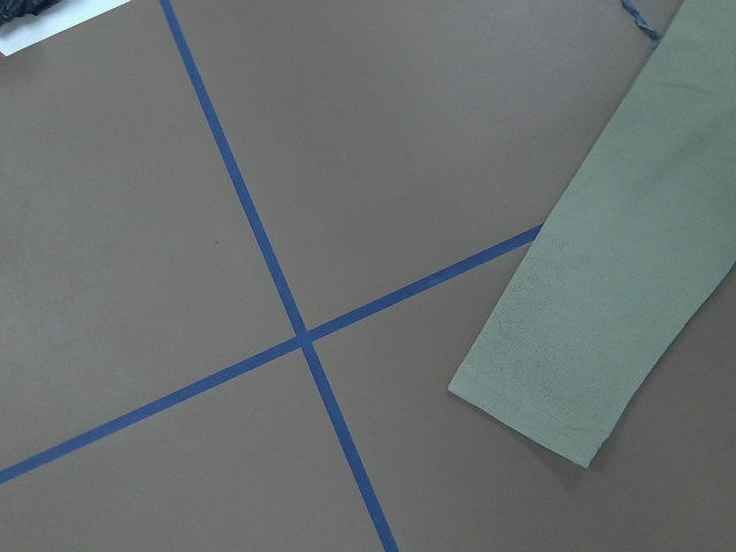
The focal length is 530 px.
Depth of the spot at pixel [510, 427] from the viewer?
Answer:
41.9 centimeters.
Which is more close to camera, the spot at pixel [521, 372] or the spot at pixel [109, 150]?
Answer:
The spot at pixel [521, 372].
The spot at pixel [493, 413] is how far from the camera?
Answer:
42.1 centimeters.
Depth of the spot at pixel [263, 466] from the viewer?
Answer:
42.7 centimeters.
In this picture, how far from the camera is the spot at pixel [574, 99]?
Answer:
48.3 centimeters.
